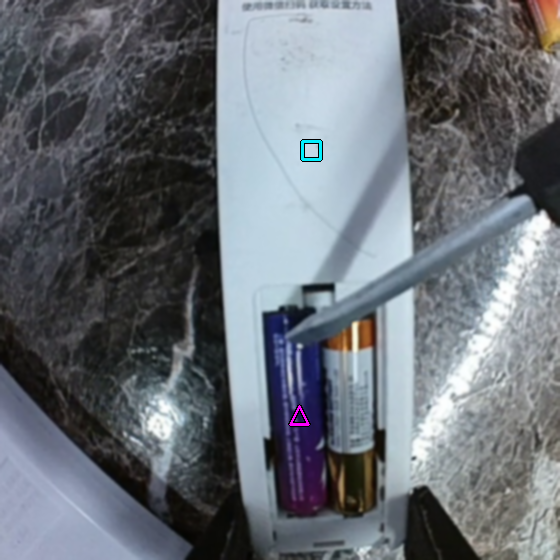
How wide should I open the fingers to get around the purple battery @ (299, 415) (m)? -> 0.01 metres
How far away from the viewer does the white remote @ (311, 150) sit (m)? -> 0.08 metres
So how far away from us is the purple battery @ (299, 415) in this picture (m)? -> 0.08 metres
